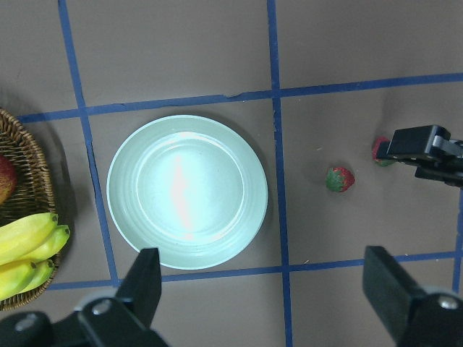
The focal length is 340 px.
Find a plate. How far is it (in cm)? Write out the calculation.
Location: (187, 193)
Edges: (115, 153), (258, 229)
Apparent size = √((258 − 115)² + (229 − 153)²) = 162 px
Real size ≈ 19.8 cm
Depth = focal length × real size / apparent size = 340 × 19.8 / 162 = 41.6 cm
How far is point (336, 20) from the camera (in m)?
0.392
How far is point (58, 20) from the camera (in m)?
0.391
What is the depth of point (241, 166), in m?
0.421
